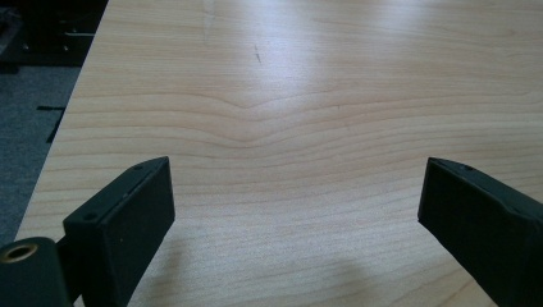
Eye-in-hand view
### How far off is the point at (263,73) from whoever took this picture in inches? Answer in a sentence.
Along the camera's viewing axis, the point at (263,73) is 7.1 in out.

### please estimate depth for the point at (507,285)
Use inches. Answer in a sentence.
The point at (507,285) appears at a camera distance of 2.5 in.

### Find the difference in distance from the camera, the point at (269,46) versus the point at (465,175). Use inches. Answer in a sentence.
The point at (269,46) is more remote from the camera than the point at (465,175) by 4.9 in.

### Of the point at (447,147) and the point at (299,53), which is a longer way from the camera? Answer in a sentence.
Of the point at (447,147) and the point at (299,53), the one sitting further away is the point at (299,53).

### How far is the point at (487,155) from where the picture was taken in inches? Answer in a sentence.
Judging by eye, the point at (487,155) is 6.4 in from the camera.

